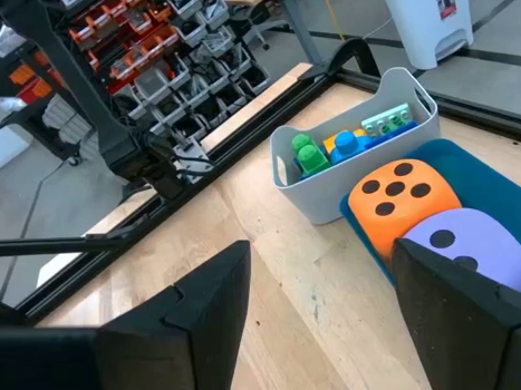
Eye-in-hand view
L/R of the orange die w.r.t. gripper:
Right
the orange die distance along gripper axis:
0.192 m
